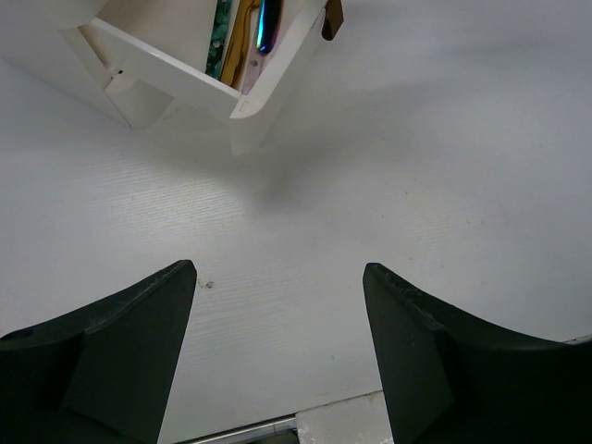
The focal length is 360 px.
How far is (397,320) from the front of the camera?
10.5 centimetres

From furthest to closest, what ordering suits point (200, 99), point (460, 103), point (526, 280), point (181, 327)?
point (460, 103)
point (526, 280)
point (200, 99)
point (181, 327)

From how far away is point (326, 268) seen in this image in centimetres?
37.3

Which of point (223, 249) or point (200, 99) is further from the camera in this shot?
point (223, 249)

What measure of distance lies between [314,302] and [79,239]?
244mm

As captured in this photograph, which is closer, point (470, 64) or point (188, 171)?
point (188, 171)

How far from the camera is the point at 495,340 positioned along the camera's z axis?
2.70 inches

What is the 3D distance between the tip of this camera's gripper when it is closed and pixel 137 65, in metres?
0.210

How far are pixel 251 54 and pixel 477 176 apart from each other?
279 millimetres

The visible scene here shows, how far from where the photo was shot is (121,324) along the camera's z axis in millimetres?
88

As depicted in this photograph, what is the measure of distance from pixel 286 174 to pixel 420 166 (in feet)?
0.493

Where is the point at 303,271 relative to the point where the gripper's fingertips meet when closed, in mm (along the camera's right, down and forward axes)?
(17, 28, 222)

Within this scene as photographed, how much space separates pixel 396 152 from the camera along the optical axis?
1.320ft

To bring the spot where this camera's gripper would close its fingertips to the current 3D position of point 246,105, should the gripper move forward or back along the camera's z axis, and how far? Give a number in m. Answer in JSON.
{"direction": "forward", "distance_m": 0.091}

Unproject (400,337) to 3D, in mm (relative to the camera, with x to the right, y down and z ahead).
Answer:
(30, 31, 102)

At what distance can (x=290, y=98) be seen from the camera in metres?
0.402

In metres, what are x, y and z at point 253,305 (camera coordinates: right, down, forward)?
(-0.039, 0.078, 0.361)

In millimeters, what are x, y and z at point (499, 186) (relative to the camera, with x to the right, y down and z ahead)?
(235, -47, 406)

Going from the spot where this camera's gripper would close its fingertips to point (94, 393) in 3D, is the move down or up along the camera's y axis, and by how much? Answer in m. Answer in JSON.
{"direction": "down", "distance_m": 0.018}

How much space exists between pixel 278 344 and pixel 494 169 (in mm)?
308

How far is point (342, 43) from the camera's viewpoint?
1.376 feet

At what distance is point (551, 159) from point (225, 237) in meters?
0.385

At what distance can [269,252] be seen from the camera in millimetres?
371

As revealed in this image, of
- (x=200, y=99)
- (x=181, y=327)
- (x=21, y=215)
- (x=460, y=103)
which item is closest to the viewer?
(x=181, y=327)

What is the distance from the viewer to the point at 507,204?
40.3cm

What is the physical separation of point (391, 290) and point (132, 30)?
12.03 inches
